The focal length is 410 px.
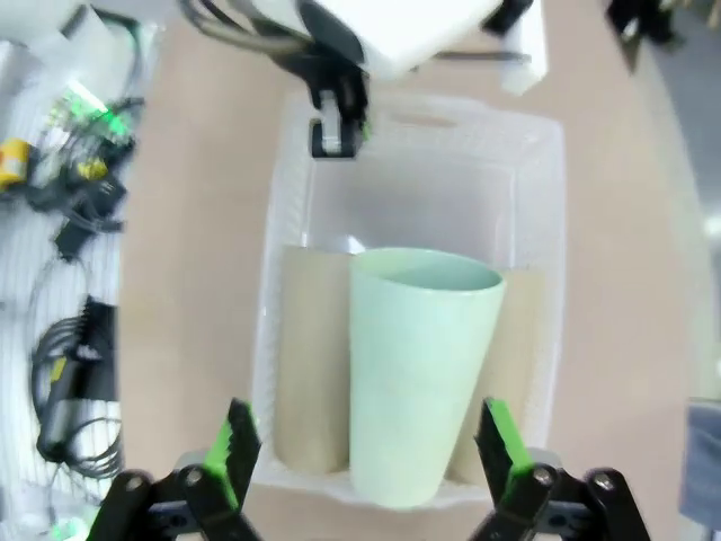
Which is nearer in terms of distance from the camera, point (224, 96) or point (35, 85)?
point (224, 96)

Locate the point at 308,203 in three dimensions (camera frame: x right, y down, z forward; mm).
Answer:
(-50, -74, 365)

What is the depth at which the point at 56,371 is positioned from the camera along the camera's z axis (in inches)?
17.62

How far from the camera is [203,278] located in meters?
0.36

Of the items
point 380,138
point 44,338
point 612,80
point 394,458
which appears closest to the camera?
point 394,458

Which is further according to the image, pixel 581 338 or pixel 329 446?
pixel 581 338

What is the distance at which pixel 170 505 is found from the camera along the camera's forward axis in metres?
0.08

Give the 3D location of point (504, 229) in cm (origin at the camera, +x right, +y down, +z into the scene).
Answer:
(12.9, -5.1, 35.7)

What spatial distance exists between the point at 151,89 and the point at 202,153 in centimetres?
12.9

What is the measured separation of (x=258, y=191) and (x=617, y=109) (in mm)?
407

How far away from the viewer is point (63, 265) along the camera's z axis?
0.52m

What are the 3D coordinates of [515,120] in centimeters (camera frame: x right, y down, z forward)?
(11.1, -12.0, 26.7)

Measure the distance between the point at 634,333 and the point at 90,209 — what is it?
0.71 metres

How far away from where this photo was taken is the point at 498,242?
0.35 meters

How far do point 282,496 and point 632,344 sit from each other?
36.0cm

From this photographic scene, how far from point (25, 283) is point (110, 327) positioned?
0.23 m

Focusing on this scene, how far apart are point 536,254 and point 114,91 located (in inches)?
25.74

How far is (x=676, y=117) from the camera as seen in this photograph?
4.317ft

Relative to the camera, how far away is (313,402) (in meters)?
0.26

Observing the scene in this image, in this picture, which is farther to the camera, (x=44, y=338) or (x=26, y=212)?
(x=26, y=212)

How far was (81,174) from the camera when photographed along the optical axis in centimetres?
50.8

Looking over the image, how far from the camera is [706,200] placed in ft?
4.12

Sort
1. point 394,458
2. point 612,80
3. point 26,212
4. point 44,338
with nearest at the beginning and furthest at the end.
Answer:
1. point 394,458
2. point 612,80
3. point 44,338
4. point 26,212
